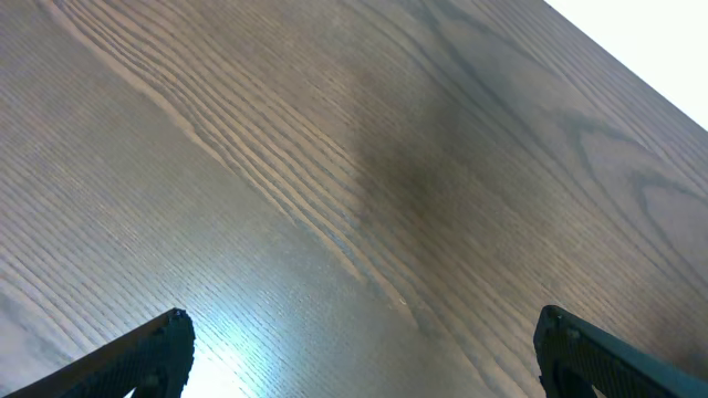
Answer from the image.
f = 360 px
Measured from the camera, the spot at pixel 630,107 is 37.1 centimetres away.
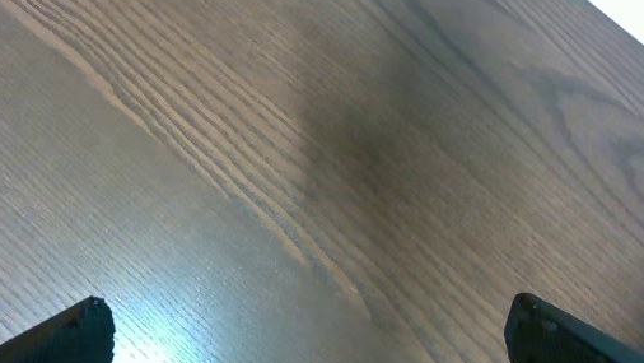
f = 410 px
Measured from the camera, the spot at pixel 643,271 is 35.6 centimetres away.
